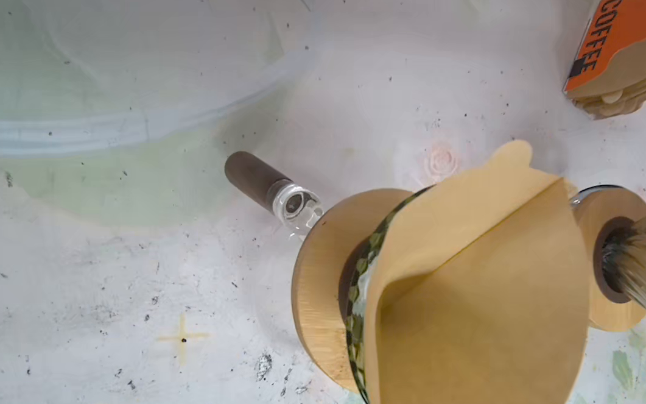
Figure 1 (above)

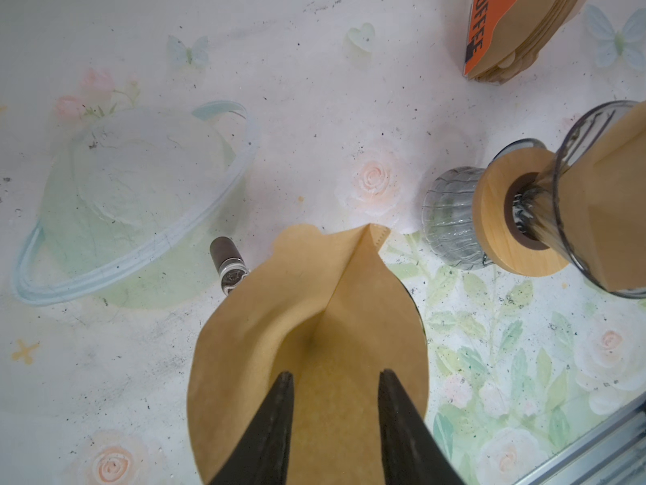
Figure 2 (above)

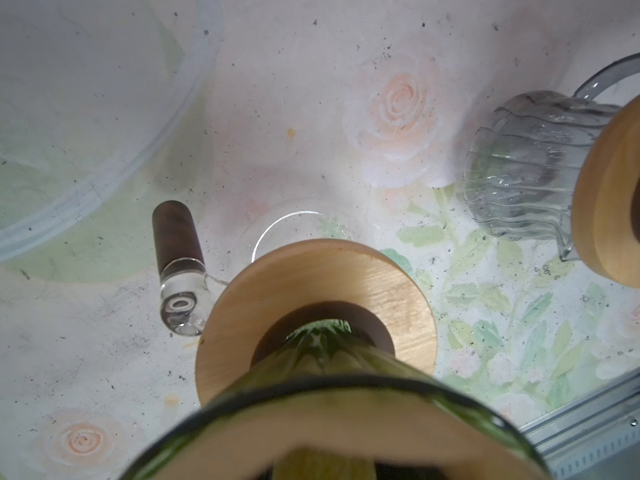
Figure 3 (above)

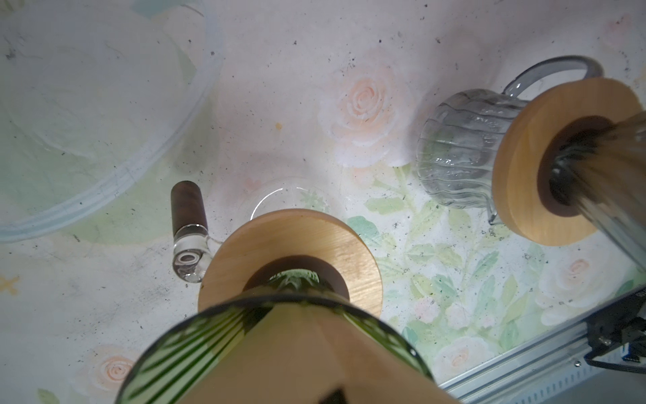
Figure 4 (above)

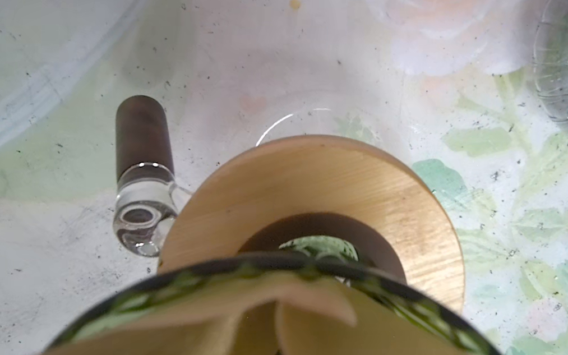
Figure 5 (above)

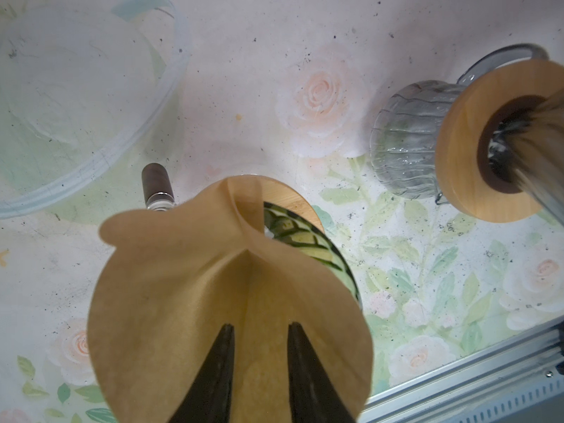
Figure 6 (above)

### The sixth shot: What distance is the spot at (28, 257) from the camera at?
The camera is 0.240 meters from the spot at (28, 257).

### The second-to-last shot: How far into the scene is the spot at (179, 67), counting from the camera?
Maybe 0.227 meters.

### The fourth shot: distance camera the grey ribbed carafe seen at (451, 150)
It's about 0.196 meters away.

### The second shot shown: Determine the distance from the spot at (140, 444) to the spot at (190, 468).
0.055 meters

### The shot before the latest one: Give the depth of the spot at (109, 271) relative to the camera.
That's 0.275 meters.

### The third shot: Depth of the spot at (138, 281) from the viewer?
The spot at (138, 281) sits about 0.216 meters away.

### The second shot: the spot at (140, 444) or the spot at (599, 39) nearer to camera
The spot at (140, 444) sits closer.

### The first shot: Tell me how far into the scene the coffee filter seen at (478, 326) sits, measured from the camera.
Estimated at 0.162 meters.

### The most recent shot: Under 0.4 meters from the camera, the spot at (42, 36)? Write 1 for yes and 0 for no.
1

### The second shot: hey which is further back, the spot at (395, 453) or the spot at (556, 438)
It would be the spot at (556, 438).

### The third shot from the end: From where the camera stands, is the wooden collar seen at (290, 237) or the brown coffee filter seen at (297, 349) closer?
The brown coffee filter, I think.

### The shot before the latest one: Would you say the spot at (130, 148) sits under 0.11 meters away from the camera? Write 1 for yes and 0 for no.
0

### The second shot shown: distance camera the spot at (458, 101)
Its depth is about 0.324 meters.

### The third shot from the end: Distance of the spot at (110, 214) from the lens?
Close to 0.216 meters.

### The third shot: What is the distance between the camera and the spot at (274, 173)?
Maybe 0.206 meters.

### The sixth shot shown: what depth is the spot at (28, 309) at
I'd estimate 0.253 meters.

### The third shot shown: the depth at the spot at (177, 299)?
Roughly 0.113 meters from the viewpoint.

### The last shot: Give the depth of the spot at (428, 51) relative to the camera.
Around 0.255 meters.

